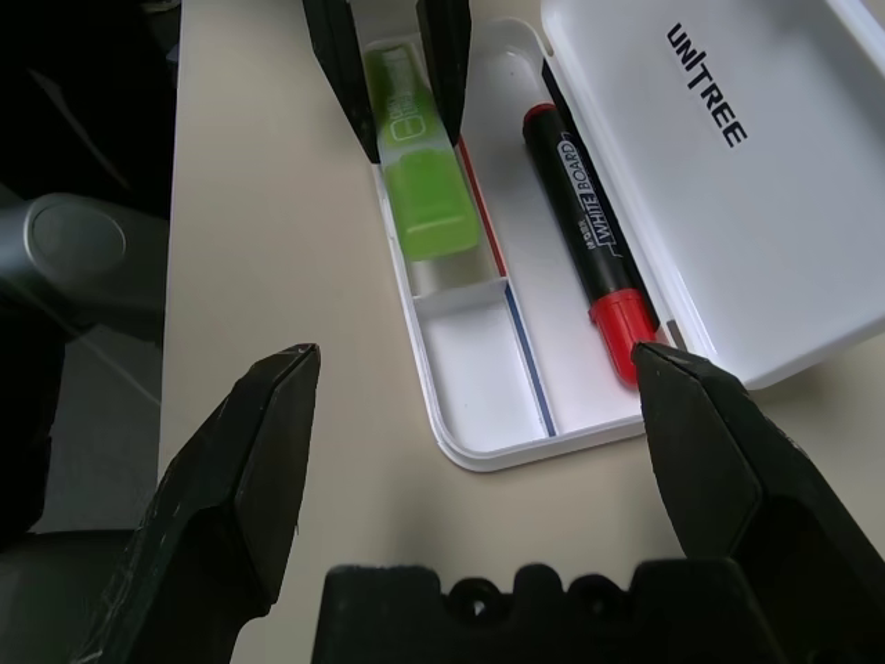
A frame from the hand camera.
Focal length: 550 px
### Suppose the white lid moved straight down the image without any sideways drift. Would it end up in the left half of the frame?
no

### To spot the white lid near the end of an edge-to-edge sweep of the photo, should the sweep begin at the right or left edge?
left

